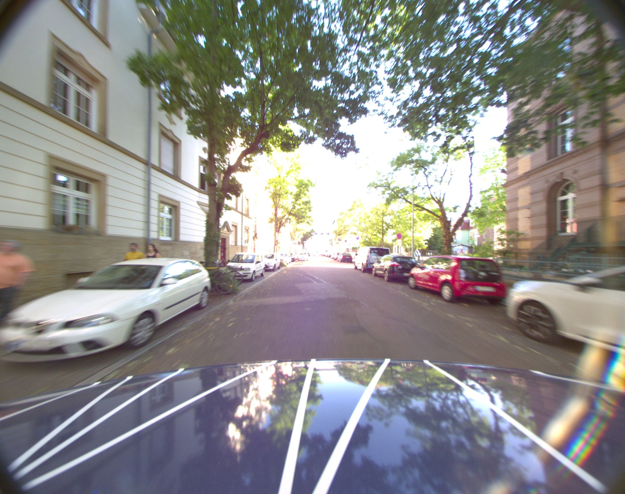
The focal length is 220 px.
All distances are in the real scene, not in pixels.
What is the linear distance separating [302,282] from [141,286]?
312 inches

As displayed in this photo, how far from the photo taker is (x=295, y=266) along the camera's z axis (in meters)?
23.0

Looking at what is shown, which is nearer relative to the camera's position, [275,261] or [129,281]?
[129,281]

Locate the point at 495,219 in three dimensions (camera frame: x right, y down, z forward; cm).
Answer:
(2376, -388, 2873)

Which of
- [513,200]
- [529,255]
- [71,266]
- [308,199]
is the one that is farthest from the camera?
[308,199]

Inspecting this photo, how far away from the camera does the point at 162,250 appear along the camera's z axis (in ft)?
32.2

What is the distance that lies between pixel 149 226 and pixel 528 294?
12.0 metres

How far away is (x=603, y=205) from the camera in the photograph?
10340 millimetres

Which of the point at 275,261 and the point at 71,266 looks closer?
the point at 71,266

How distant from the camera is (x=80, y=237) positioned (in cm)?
635

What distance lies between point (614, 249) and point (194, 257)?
19110 mm

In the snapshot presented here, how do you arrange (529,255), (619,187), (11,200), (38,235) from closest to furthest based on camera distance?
(11,200)
(38,235)
(619,187)
(529,255)

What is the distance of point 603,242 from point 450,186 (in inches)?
358

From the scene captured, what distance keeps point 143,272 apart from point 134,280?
29 centimetres

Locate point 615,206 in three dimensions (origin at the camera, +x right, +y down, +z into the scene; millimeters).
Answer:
(13772, -1947, 10019)

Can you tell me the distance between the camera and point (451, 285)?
6.56m

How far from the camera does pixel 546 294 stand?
3775 millimetres

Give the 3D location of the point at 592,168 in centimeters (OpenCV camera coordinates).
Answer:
(1361, -392, 1072)

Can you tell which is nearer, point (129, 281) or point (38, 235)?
point (129, 281)

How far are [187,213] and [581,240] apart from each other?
20529 mm

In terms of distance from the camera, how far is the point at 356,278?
517 inches

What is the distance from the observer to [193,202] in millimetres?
12345

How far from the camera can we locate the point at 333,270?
18954 mm
